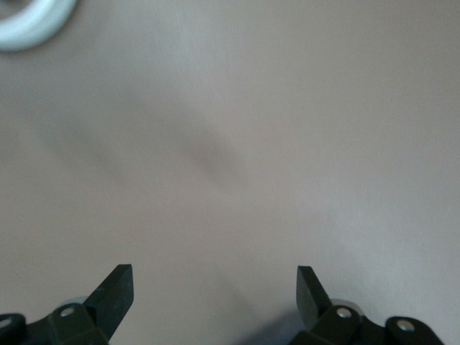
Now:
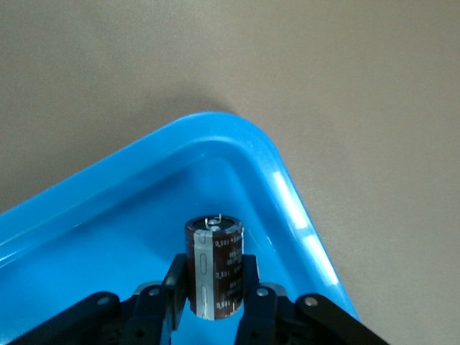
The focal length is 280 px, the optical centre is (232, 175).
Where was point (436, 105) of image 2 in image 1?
[444, 299]
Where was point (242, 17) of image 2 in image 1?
[322, 271]
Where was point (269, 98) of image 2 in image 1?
hidden
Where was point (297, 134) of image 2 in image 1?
hidden
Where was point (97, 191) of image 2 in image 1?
out of view
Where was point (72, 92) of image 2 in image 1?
[238, 316]
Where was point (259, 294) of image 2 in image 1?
on the gripper
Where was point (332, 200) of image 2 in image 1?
out of view
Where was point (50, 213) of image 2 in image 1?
out of view
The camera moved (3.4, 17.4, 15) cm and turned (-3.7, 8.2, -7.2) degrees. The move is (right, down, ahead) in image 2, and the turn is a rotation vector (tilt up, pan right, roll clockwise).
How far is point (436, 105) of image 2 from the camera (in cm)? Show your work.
In image 1: (444, 299)
Lens distortion: small
Without the rotation = (444, 299) rotated by (3.7, -8.2, 7.2) degrees = (369, 289)
Shift in y = 289 - 105 = 184 px
Pixels from centre = 289 - 175 = 114 px
Depth = (focal length · move down - pixels from centre · move ahead) / shift = (280 · 17.4 - 114 · 15) / 184 = (4872 - 1710) / 184 = 3162 / 184 = 17.2 cm
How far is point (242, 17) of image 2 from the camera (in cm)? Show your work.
In image 1: (322, 271)
Lens distortion: small
Without the rotation = (322, 271) rotated by (3.7, -8.2, 7.2) degrees = (267, 256)
Shift in y = 256 - 17 = 239 px
Pixels from centre = 256 - 175 = 81 px
Depth = (focal length · move down - pixels from centre · move ahead) / shift = (280 · 17.4 - 81 · 15) / 239 = (4872 - 1215) / 239 = 3657 / 239 = 15.3 cm
